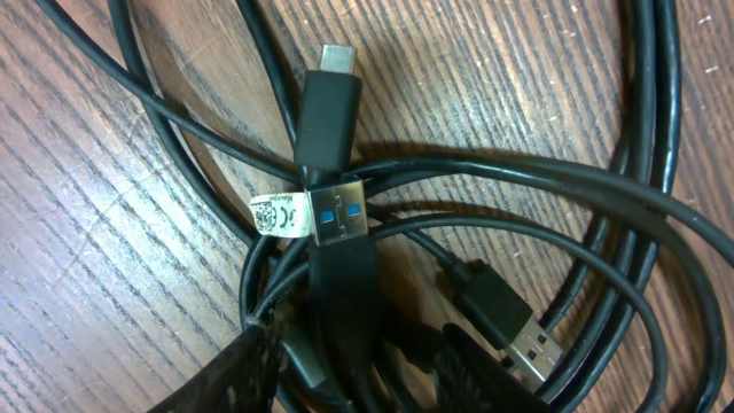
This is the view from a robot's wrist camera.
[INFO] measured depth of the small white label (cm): 9.1
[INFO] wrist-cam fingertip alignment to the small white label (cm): 2.0 to the left, 3.2 up
